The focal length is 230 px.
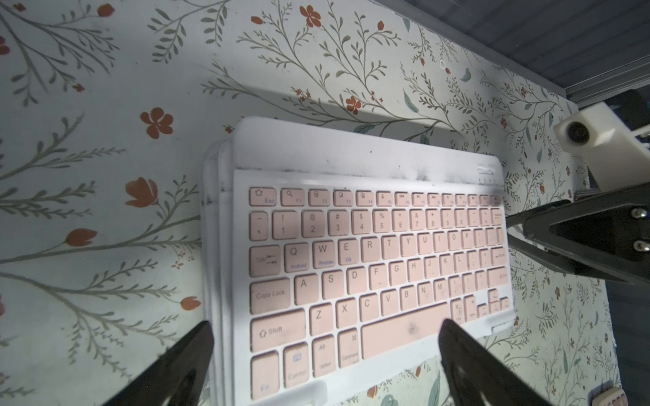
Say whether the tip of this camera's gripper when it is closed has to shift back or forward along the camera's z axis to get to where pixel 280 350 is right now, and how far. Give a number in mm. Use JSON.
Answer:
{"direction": "forward", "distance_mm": 22}

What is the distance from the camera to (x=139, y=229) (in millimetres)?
126

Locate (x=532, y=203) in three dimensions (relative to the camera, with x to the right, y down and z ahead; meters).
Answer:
(0.306, 0.002, 0.335)

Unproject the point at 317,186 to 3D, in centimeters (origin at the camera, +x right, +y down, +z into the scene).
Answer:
(-0.4, -0.9, 13.8)

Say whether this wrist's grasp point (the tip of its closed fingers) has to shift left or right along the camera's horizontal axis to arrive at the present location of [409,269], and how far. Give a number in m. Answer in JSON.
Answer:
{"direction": "right", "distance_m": 0.060}

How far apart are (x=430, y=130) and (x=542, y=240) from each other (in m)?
0.134

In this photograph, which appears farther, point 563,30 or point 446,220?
point 563,30

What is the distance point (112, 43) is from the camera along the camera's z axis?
12.9cm

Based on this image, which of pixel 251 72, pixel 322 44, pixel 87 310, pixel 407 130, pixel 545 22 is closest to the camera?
pixel 87 310

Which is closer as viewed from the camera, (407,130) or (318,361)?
(318,361)

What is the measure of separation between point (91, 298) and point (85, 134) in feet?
0.260

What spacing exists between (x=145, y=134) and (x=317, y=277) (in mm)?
125

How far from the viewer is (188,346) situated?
0.255 feet

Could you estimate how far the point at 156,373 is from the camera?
0.219 ft

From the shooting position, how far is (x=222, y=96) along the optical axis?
152 millimetres

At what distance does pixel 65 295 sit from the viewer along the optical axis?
110mm

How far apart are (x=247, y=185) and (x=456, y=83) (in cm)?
28.7

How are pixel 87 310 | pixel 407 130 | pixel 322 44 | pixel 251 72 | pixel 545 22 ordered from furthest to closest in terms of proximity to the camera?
pixel 545 22, pixel 407 130, pixel 322 44, pixel 251 72, pixel 87 310

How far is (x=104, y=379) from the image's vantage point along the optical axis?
4.46 inches

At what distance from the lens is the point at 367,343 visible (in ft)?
0.463

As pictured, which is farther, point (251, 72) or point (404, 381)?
point (404, 381)

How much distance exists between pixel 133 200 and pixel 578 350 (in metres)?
0.591

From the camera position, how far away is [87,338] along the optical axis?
112 mm

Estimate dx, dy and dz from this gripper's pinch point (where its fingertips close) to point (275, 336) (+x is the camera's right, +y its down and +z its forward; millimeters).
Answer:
(-25, 14, 21)

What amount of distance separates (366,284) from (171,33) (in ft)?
0.631

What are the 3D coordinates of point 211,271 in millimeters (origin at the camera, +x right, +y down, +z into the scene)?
(-59, 34, 119)

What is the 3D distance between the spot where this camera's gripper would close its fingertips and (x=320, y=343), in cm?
4.0
